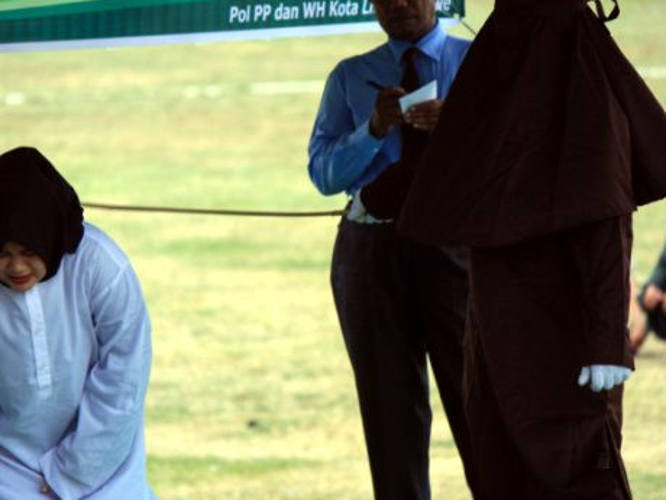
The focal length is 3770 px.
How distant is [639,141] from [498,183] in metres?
0.35

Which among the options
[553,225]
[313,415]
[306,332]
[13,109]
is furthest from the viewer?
[13,109]

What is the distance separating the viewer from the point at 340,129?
11179 mm

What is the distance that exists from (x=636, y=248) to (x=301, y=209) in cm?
486

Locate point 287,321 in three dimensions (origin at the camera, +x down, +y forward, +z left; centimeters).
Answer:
(49, 2593, 31)

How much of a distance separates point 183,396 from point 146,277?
7177 millimetres

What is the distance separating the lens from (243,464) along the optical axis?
18.5m

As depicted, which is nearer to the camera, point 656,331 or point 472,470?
point 472,470

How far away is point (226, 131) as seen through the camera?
135 feet

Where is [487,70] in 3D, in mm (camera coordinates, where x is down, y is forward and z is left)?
(-436, 9164, -375)

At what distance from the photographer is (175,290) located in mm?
27821

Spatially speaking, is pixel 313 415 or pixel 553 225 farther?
pixel 313 415

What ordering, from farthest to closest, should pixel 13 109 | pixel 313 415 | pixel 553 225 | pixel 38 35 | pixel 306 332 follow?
pixel 13 109
pixel 306 332
pixel 313 415
pixel 38 35
pixel 553 225

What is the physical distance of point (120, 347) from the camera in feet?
30.1

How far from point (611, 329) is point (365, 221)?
2355mm

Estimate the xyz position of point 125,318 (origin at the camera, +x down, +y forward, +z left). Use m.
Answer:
(0.17, 9.18, 0.51)

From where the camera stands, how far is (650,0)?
52.0 metres

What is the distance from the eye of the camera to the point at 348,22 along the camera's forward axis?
1296cm

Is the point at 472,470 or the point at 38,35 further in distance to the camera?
the point at 38,35

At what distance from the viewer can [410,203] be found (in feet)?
30.7

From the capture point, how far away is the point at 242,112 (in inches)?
1700

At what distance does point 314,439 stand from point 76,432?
34.5ft

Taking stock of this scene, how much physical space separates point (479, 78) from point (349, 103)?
77.3 inches
